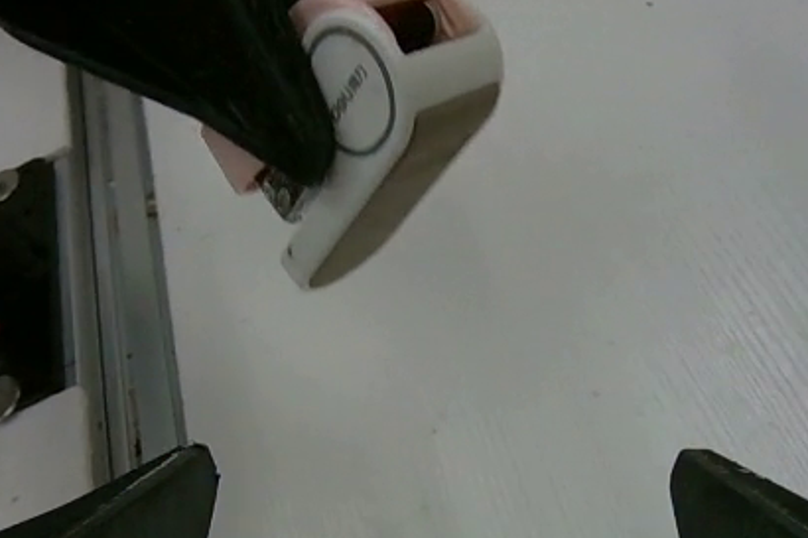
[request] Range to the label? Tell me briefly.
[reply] Close to 0.130 m.
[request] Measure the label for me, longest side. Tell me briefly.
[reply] It measures roughly 0.021 m.
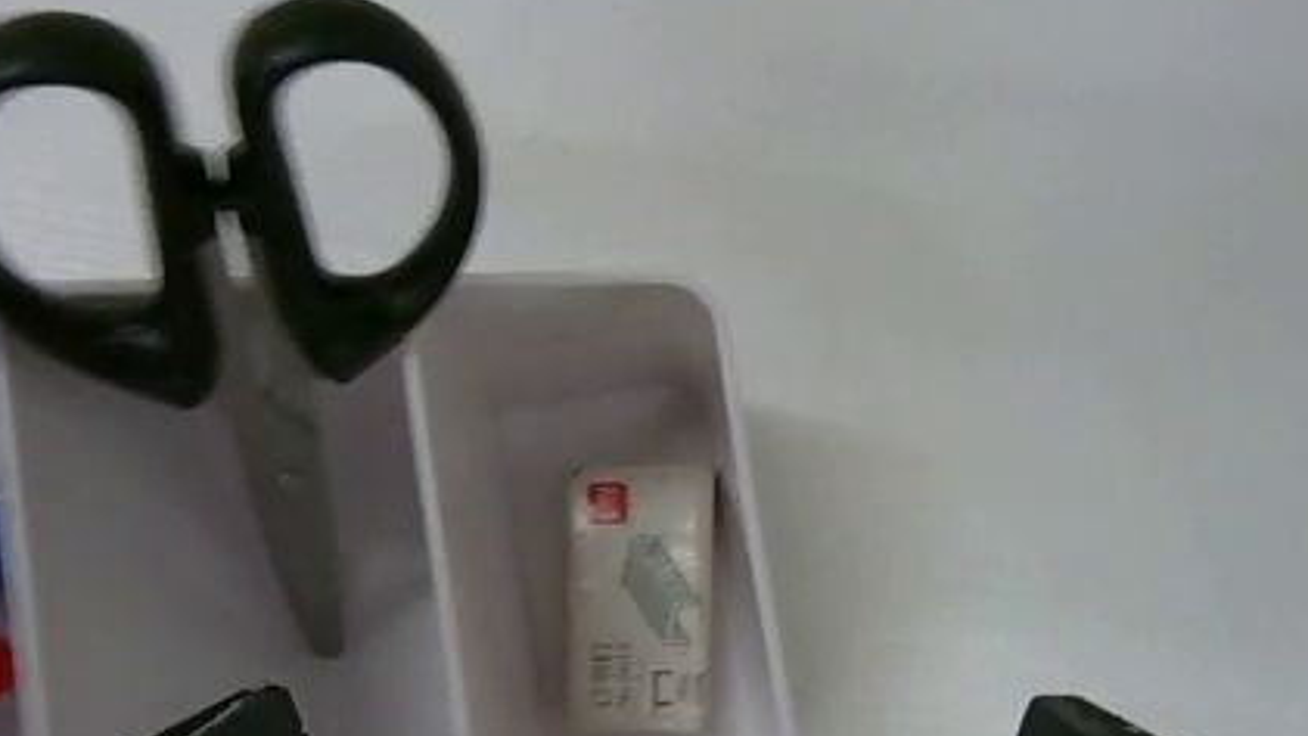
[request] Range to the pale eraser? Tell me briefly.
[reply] Close to 0.240 m.
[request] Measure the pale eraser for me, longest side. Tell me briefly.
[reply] It measures roughly 0.052 m.
